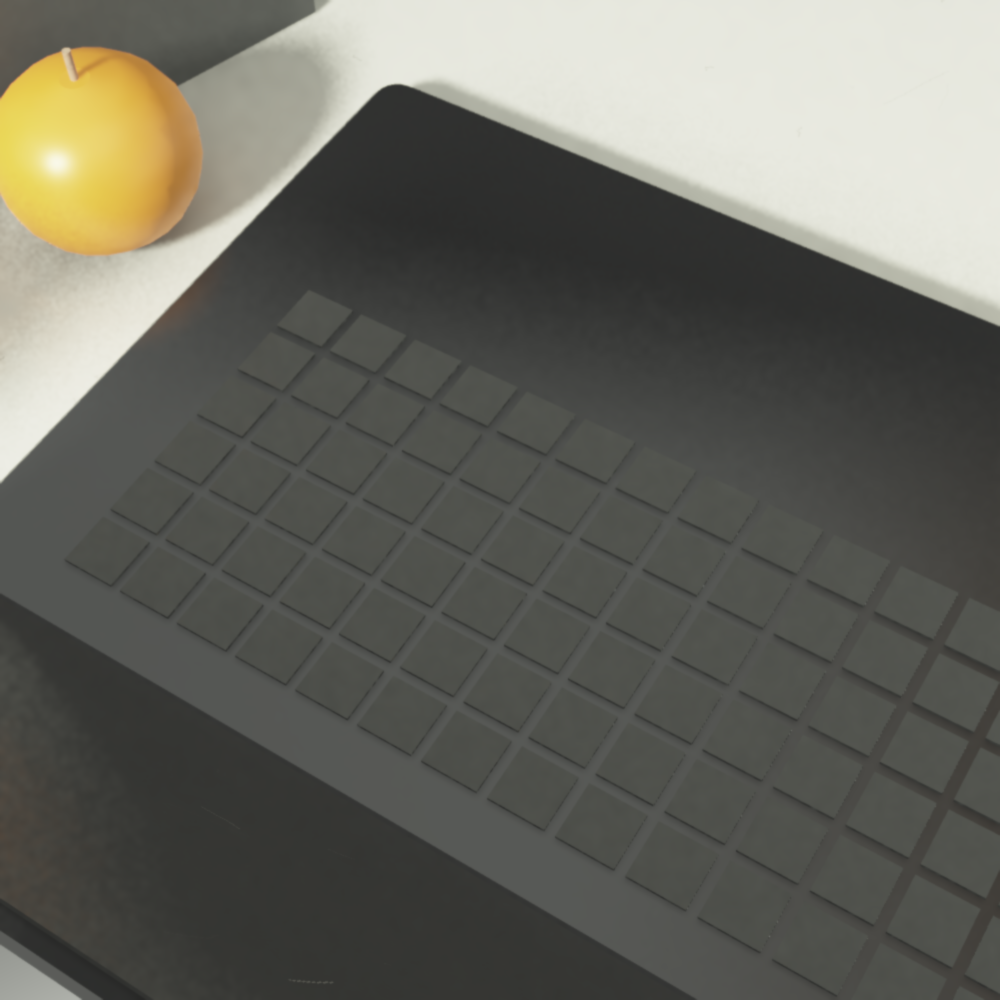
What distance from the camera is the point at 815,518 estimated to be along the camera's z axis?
44.7 cm

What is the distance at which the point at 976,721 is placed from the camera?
0.410 metres

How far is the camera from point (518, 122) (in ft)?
1.824

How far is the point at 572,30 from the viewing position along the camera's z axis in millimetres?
582

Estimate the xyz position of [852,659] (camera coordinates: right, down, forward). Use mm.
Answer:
(88, 40, 421)

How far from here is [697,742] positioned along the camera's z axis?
41.0cm

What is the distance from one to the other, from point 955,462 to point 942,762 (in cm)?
9.2

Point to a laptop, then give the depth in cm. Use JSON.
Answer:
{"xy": [508, 609], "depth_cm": 43.3}

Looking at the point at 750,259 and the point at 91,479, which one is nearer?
the point at 91,479

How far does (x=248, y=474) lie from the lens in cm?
46.0

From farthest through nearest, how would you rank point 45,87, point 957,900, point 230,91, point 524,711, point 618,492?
point 230,91 → point 45,87 → point 618,492 → point 524,711 → point 957,900

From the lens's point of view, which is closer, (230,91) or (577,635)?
(577,635)

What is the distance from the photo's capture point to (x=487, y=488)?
45.5 centimetres

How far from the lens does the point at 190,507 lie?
17.94 inches

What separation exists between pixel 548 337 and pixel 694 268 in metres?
0.051

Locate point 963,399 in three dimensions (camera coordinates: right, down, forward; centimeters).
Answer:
(12.9, -2.8, 46.8)

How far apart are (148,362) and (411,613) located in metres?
0.117

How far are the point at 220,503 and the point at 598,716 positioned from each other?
0.121 metres
